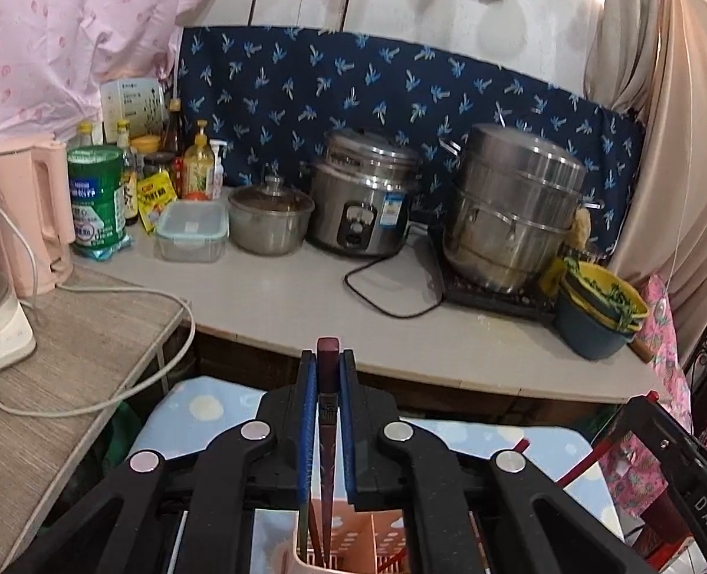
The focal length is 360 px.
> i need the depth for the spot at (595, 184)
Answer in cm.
87.1 cm.
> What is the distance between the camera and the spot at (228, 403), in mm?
459 mm.
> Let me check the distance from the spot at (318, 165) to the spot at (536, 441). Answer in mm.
688 mm.
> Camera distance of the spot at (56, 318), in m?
0.399 m.
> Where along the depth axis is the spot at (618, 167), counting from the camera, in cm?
82.9 cm.
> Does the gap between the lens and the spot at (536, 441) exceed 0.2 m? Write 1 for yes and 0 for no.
1
